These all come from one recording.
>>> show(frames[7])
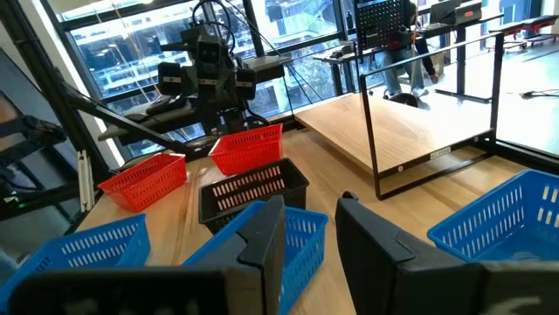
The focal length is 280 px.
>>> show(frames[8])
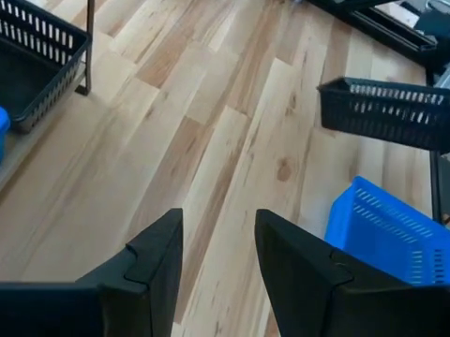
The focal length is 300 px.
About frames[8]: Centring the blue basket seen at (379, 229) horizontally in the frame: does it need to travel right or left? left
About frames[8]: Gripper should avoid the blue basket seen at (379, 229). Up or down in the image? up
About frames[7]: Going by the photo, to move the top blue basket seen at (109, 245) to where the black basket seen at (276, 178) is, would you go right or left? right
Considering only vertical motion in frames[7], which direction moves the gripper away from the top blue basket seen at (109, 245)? up
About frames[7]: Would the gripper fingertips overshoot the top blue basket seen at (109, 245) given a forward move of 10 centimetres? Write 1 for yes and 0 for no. 0
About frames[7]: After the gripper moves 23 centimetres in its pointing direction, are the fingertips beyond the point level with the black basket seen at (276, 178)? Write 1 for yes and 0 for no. 0
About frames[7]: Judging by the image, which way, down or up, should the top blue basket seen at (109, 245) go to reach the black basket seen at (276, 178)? up
